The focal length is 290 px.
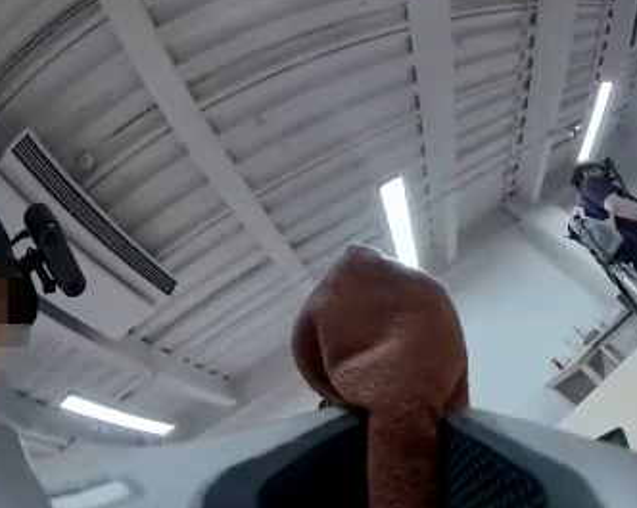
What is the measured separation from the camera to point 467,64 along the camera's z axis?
2202 mm

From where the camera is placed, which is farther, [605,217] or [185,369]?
[185,369]

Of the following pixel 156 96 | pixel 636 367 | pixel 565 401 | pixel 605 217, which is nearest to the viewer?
pixel 636 367

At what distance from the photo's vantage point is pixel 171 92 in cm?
155.9

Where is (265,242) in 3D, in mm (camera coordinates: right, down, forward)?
(-437, -95, 2472)

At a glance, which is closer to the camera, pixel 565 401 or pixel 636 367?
pixel 636 367

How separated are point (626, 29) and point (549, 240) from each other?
129.26 inches

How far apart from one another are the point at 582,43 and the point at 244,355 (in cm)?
600.8

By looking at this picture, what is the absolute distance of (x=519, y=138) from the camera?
3069mm

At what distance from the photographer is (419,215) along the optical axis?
3.364 metres

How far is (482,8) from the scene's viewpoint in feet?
6.067

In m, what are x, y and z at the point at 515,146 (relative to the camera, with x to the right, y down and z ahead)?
(2.520, -1.495, 3.128)

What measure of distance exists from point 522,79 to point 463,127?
1.000 m

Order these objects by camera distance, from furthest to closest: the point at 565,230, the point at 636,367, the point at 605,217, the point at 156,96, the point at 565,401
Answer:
the point at 565,230
the point at 565,401
the point at 156,96
the point at 605,217
the point at 636,367

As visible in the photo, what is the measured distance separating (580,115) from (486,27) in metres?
2.701

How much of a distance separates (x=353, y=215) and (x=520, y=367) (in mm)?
2572

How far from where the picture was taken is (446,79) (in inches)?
78.04

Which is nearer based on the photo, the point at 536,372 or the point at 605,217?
the point at 605,217

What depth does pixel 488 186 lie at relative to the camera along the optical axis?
137.28 inches

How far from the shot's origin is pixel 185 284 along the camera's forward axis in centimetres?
271.4

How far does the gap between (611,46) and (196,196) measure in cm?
537.7

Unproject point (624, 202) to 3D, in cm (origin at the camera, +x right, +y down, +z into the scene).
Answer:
(130.8, -25.4, 80.5)

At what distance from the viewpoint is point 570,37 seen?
5.763ft
